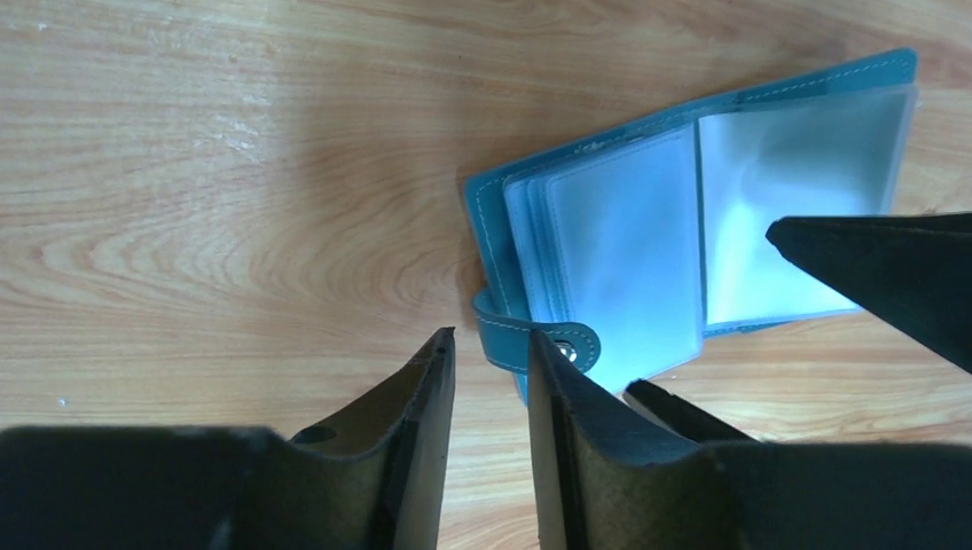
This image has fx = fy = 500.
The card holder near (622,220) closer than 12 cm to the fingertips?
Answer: Yes
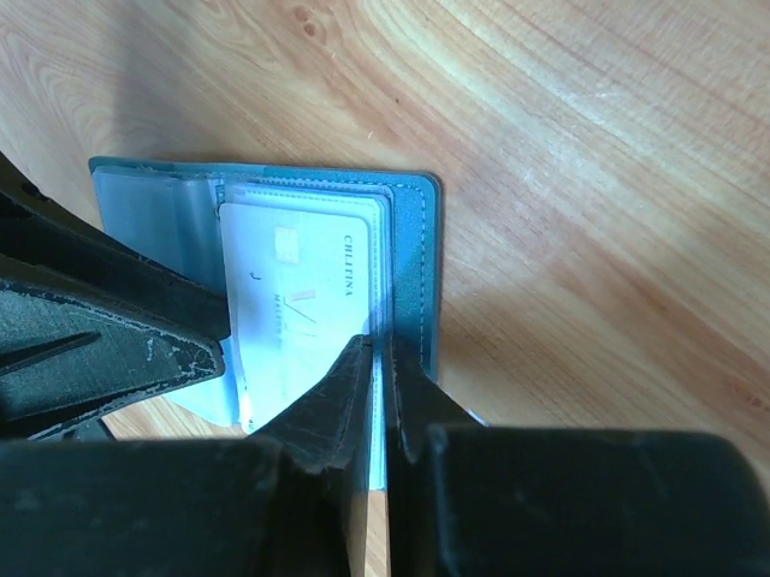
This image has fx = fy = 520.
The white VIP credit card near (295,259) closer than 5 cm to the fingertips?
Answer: Yes
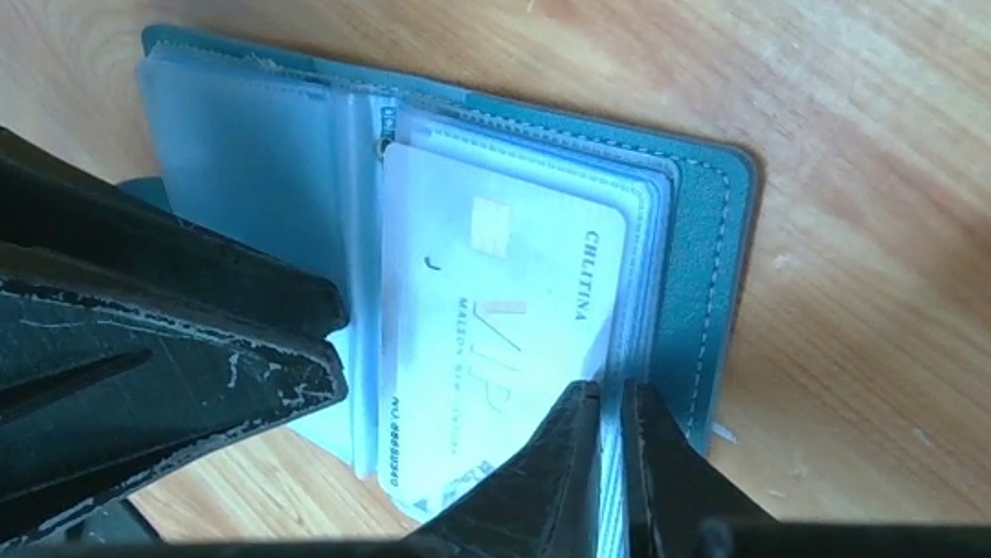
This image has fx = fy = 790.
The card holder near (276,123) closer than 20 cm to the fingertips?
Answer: Yes
